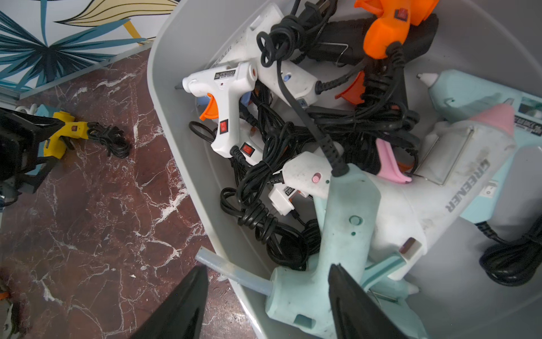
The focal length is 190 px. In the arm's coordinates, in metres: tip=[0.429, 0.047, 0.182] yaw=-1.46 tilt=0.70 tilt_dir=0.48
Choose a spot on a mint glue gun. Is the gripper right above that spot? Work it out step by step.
Mint glue gun: at (337, 235)
Going straight down, the gripper lands at: (300, 236)
Offset right in the image ~ 0.037 m
Offset up in the image ~ 0.012 m
Image right, in the arm's axes = (cos(yaw), sin(yaw)) = (cos(-1.46), sin(-1.46)) = (0.111, -0.994)
Image up, in the arm's axes = (-sin(yaw), cos(yaw)) = (0.994, 0.111)
Move = offset right * image right + offset up * image up = 0.037 * (0.111, -0.994) + 0.012 * (0.994, 0.111) = (0.016, -0.035) m
New position = tip + move = (0.429, 0.047) + (0.016, -0.035) = (0.445, 0.012) m
Distance to move = sqrt(0.016**2 + (-0.035)**2) = 0.038 m
Lined up (within 0.02 m)? 0.038 >= 0.02, so no
